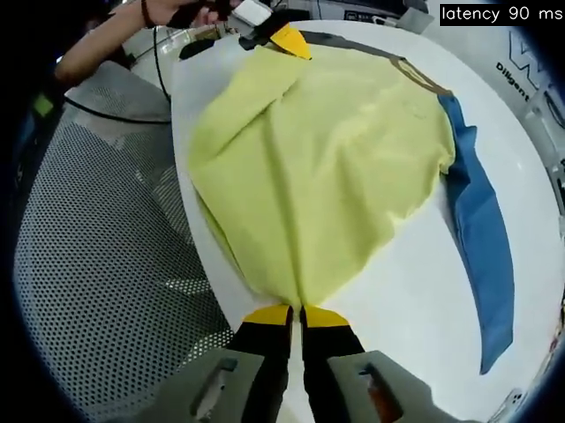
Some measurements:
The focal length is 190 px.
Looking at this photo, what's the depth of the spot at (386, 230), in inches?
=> 5.1 inches.
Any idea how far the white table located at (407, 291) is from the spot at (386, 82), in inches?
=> 10.5 inches.
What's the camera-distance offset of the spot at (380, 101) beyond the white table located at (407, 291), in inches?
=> 2.2 inches.
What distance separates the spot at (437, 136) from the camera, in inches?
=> 6.1 inches.
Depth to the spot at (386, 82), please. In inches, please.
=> 7.4 inches.
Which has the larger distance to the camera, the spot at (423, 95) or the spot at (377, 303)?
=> The spot at (423, 95).
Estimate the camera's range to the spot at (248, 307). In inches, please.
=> 4.7 inches.
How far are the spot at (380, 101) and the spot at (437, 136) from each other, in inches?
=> 3.2 inches.
